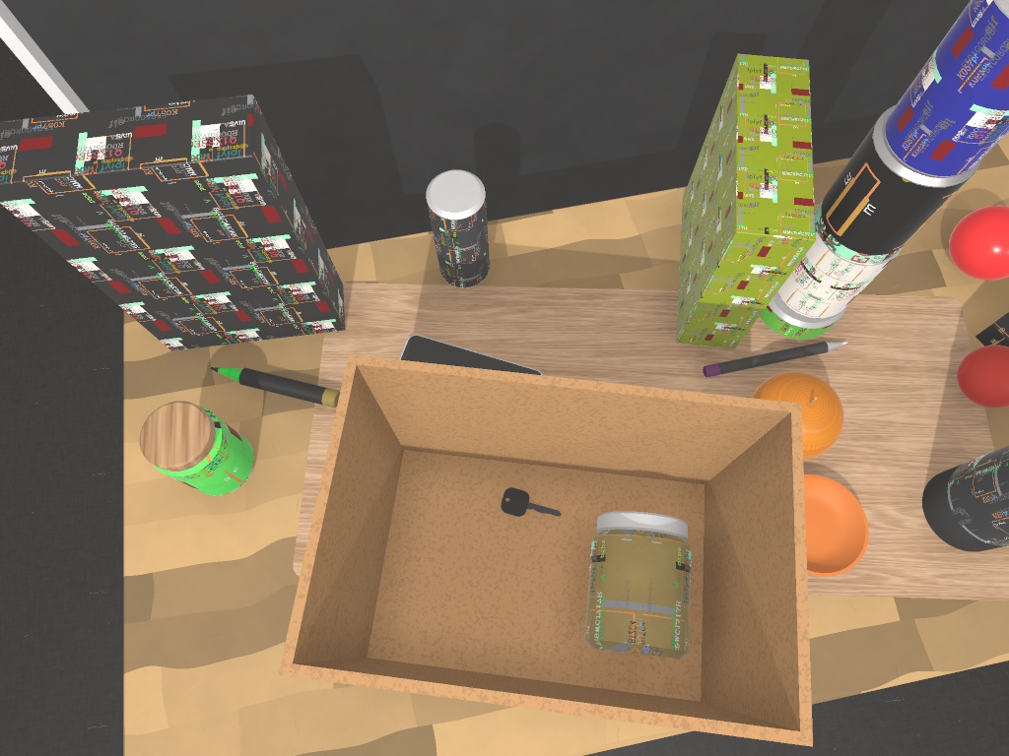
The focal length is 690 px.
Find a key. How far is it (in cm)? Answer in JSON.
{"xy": [522, 504], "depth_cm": 64.4}
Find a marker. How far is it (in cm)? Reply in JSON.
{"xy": [770, 358], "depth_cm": 68.8}
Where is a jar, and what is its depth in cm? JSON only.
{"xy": [196, 448], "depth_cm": 56.5}
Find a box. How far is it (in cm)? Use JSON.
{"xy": [176, 219], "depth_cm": 51.2}
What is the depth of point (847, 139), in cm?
109.2
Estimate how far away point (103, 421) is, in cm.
159.5
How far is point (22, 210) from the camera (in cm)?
48.1
